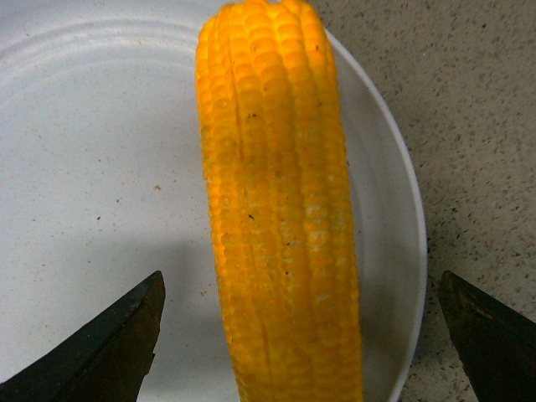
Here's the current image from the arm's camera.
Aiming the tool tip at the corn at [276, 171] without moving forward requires one centimetre left and three centimetres up.
